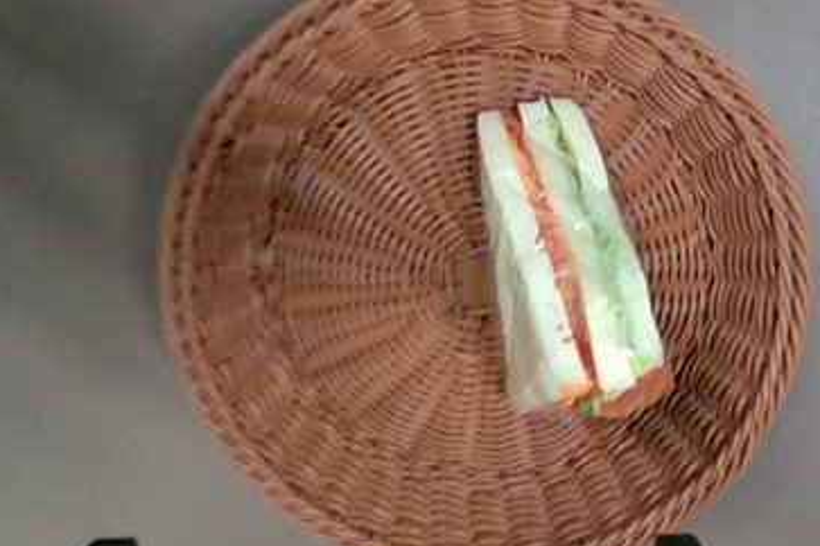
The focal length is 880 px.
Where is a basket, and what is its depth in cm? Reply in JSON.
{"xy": [297, 271], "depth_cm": 43.4}
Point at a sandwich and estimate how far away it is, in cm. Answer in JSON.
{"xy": [563, 256], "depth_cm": 34.7}
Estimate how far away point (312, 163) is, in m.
0.422
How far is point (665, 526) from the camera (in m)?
0.417
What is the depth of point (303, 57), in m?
0.376
